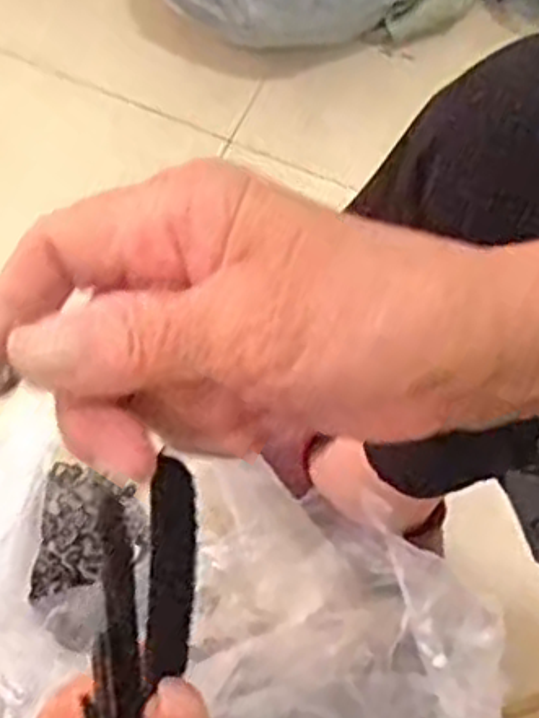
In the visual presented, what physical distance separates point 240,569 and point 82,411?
1.541 feet

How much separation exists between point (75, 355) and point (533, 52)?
0.786 feet

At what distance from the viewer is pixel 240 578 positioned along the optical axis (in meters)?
0.68

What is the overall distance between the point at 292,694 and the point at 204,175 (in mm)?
498

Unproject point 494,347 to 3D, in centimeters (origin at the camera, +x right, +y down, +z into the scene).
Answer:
(5.3, -0.3, 22.7)

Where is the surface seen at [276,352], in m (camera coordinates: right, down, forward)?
(0.001, -0.001, 0.216)

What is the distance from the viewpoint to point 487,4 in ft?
3.31

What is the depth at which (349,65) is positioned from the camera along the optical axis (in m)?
0.97

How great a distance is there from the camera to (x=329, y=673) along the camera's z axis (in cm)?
63.8

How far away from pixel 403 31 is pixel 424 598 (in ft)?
2.04

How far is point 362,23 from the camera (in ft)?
3.10

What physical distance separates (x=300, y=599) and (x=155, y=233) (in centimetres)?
47.8

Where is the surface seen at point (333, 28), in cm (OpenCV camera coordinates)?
(6.2, -32.1, 93.6)

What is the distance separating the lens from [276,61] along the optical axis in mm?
943

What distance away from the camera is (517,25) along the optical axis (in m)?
1.02

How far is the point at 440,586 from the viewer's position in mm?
563

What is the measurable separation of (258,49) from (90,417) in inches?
29.93

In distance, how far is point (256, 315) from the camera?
215 mm
